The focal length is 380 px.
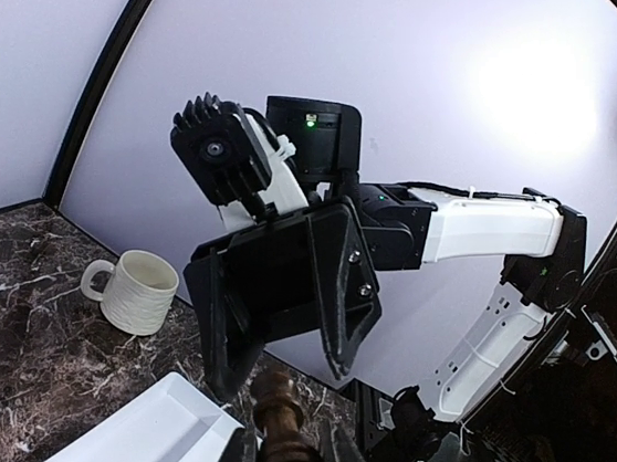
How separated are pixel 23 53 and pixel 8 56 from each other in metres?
0.03

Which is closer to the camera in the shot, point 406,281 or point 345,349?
point 345,349

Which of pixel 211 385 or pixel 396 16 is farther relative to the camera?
pixel 396 16

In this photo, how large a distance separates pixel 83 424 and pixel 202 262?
0.915 ft

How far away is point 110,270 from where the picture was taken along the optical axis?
462mm

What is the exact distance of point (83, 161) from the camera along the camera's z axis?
666mm

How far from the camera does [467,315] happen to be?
0.67m

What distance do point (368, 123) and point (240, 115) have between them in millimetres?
473

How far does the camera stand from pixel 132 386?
40.1 cm

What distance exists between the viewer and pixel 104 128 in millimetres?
648

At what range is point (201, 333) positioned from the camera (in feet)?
0.54

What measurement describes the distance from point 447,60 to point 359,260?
51.8 cm

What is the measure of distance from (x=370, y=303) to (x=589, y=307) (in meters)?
0.69

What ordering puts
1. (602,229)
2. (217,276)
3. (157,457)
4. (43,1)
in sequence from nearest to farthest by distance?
(217,276)
(157,457)
(43,1)
(602,229)

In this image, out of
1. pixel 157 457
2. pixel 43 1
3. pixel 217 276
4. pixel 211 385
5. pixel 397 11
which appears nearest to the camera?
pixel 211 385

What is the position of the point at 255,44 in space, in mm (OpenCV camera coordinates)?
(-86, -319, 593)

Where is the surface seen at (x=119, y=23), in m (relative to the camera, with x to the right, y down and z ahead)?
(-0.341, -0.388, 0.570)

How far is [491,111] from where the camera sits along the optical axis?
578mm

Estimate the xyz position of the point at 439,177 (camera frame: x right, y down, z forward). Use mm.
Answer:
(222, -91, 614)

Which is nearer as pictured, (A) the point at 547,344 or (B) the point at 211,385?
(B) the point at 211,385

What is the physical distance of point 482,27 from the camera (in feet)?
1.79

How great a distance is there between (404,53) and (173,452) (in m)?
0.66

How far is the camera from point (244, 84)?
610 millimetres
